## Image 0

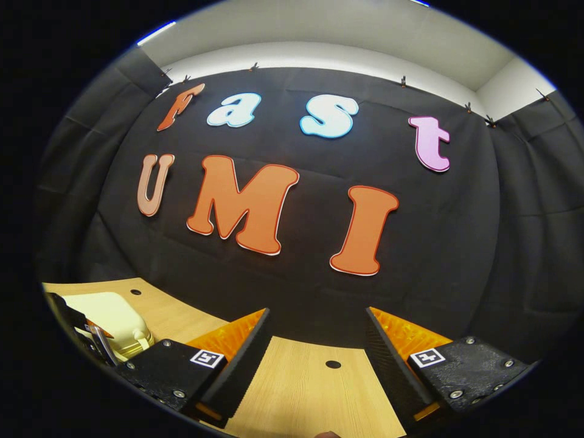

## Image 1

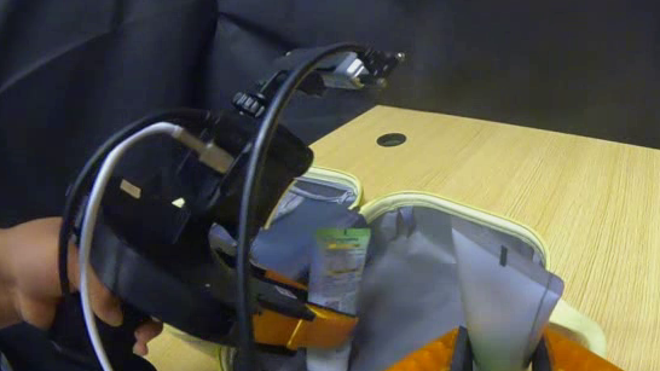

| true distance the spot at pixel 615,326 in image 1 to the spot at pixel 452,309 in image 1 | 6.3 inches |
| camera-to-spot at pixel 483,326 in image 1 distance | 4.6 inches |
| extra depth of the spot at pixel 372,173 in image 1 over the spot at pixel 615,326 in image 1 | 13.8 inches |
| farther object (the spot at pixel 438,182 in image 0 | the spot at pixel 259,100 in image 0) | the spot at pixel 259,100 in image 0 |
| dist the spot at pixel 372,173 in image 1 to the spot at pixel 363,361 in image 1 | 14.4 inches |
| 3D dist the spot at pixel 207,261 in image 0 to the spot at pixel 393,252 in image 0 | 25.1 inches |
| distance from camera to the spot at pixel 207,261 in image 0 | 25.5 inches |
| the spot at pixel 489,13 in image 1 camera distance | 20.7 inches |
